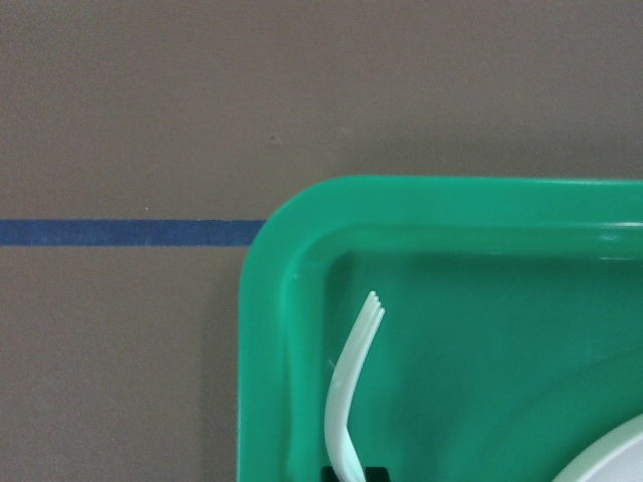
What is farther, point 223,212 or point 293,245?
point 223,212

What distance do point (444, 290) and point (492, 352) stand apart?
0.094ft

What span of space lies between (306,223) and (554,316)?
97 millimetres

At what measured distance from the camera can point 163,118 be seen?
0.17 m

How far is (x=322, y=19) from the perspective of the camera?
0.16 metres

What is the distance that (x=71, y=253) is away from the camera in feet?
0.57

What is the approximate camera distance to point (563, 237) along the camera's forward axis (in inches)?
6.11

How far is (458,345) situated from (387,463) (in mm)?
51

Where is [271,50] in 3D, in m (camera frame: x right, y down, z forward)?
(-0.018, -0.068, 0.165)

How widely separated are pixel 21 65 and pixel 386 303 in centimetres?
15.9

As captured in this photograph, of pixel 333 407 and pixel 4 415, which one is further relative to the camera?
pixel 4 415

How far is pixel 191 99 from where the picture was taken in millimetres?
168

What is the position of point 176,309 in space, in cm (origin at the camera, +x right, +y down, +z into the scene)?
(-5.4, 2.5, 17.4)

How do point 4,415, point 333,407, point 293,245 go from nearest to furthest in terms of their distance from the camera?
point 293,245
point 333,407
point 4,415

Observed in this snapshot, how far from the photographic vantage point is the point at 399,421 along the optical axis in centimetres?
17.0

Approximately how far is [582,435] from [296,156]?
144mm

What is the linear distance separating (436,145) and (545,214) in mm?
48

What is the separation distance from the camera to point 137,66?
16.8 centimetres

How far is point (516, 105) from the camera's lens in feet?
0.54

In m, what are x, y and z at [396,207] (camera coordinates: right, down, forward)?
(0.022, -0.010, 0.135)

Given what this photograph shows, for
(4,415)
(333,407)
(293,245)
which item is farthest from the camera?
(4,415)

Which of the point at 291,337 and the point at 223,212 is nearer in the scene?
the point at 291,337

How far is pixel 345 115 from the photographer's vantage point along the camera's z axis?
0.17 meters
